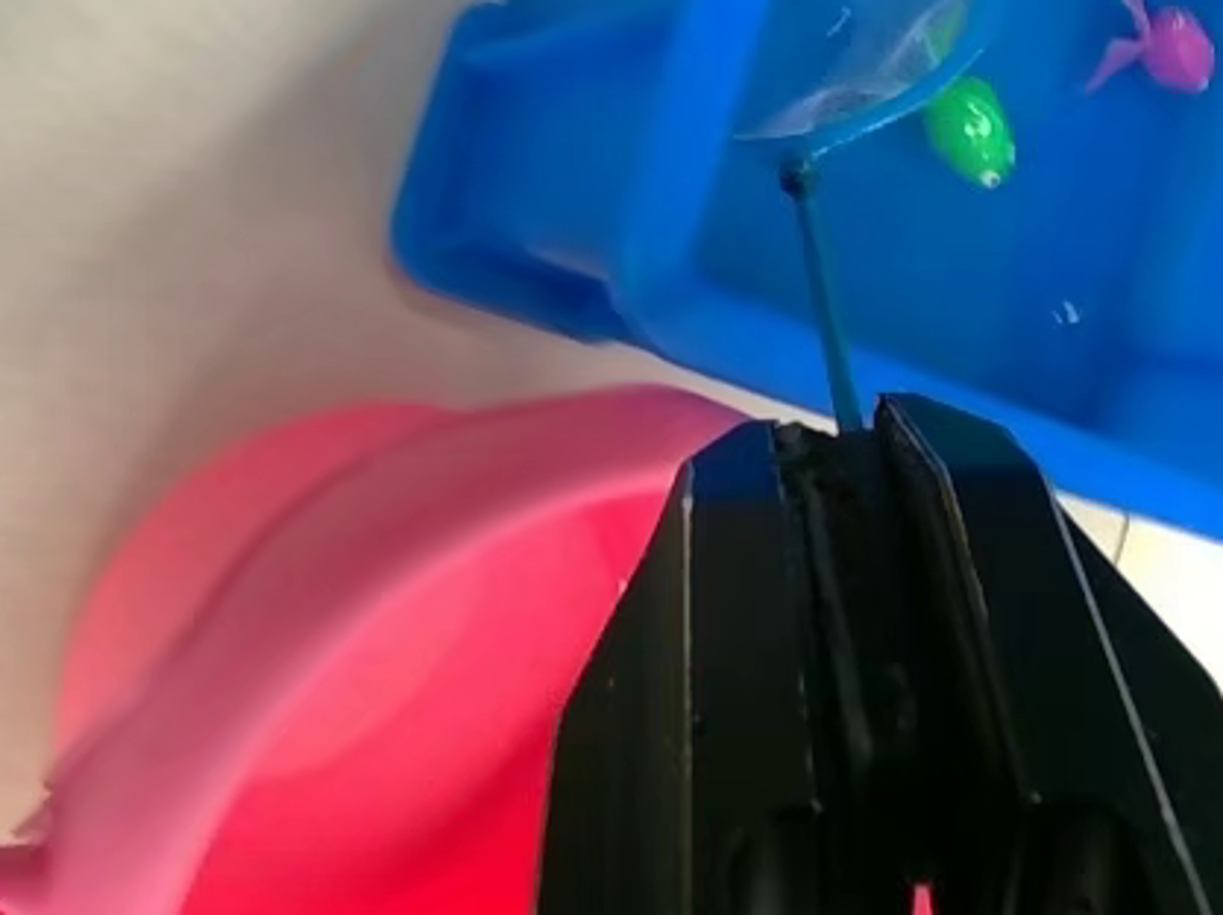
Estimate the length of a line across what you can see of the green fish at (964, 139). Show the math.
Real size ≈ 1.6 cm
Opposite edges: (935, 154), (1006, 119)
Size in pixels = √((1006 − 935)² + (154 − 119)²) = 79 px
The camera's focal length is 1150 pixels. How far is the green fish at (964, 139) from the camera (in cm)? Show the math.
Distance = focal length × real size / size in pixels = 1150 × 1.6 / 79 = 23.3 cm
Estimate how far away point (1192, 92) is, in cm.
27.5
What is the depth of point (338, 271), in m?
0.185
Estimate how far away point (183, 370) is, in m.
0.174
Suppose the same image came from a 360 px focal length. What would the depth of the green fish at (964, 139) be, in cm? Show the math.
Distance = focal length × real size / size in pixels = 360 × 1.6 / 79 = 7.3 cm
